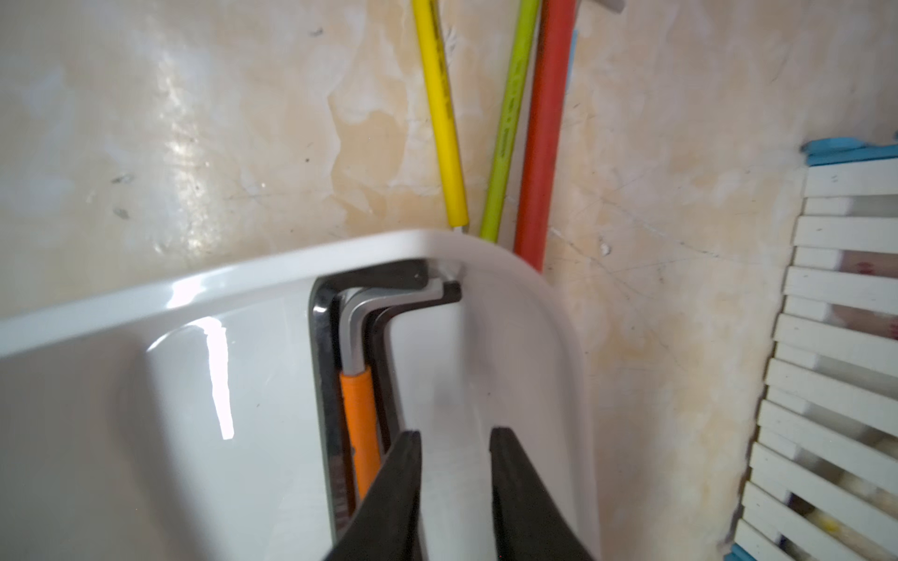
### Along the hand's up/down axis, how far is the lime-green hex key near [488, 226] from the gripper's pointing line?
Shift 43 millimeters up to line up.

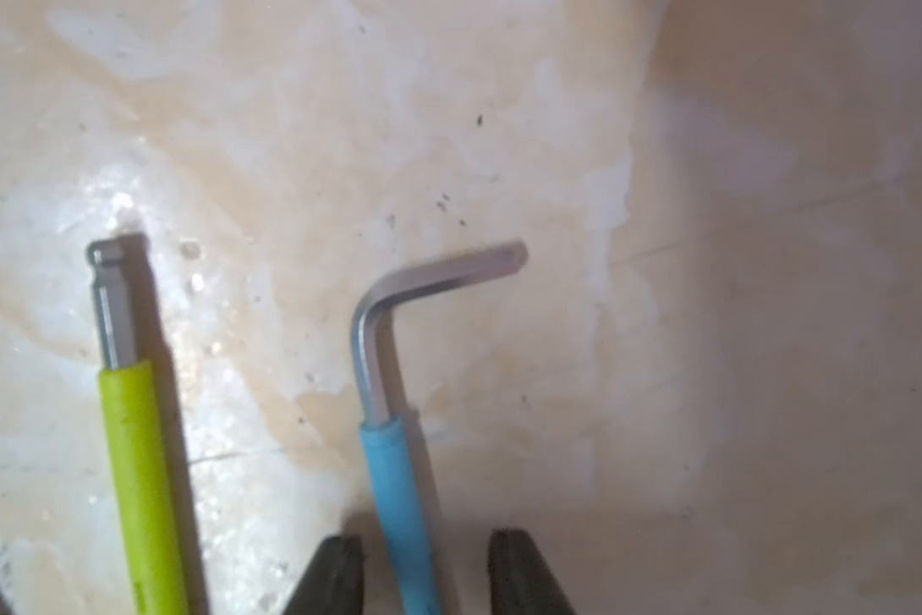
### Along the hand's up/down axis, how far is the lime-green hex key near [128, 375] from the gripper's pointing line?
Shift 33 millimeters up to line up.

